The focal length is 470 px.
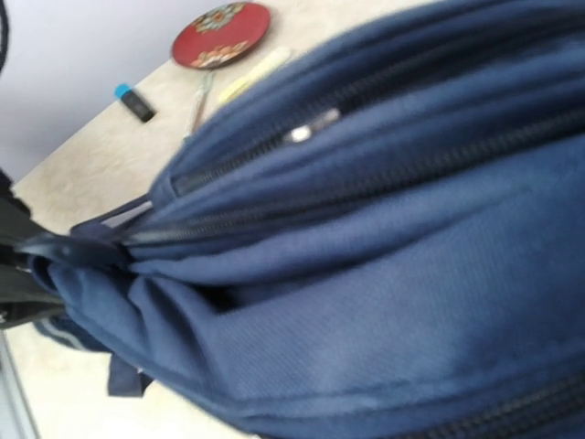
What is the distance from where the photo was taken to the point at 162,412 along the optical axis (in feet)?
1.229

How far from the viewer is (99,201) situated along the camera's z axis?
0.551 m

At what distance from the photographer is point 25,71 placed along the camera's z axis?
23.76 inches

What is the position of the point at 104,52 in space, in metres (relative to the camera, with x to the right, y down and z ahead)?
(-0.281, -0.257, 0.665)

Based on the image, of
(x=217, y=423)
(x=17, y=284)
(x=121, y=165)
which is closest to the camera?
(x=17, y=284)

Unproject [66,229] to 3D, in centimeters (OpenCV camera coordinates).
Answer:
(-27.3, 1.1, 54.2)

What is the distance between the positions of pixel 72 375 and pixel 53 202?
0.257 meters

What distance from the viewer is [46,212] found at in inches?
22.56

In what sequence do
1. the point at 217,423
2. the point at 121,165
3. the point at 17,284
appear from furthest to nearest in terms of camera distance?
the point at 121,165 > the point at 217,423 > the point at 17,284

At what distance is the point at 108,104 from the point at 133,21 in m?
0.140

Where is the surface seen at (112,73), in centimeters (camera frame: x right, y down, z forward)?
(-27.7, -23.1, 69.4)

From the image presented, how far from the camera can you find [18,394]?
16.80 inches

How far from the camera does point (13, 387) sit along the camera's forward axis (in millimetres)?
434

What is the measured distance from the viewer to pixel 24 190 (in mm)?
618

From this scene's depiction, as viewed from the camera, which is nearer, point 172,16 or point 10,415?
point 10,415

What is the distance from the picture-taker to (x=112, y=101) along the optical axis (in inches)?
28.26

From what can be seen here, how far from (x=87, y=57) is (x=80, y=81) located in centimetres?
4.0

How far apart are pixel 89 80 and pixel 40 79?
0.076 meters

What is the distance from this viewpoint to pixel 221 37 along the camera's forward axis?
66.3cm

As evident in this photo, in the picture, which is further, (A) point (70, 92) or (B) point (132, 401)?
(A) point (70, 92)

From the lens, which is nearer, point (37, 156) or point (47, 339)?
point (47, 339)

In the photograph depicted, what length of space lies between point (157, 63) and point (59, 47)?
0.164 meters

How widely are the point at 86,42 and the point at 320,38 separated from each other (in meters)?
0.348
